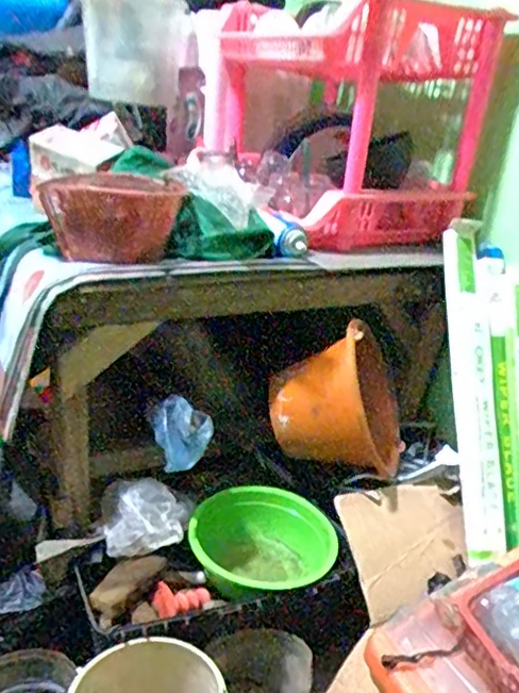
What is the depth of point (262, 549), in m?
0.911
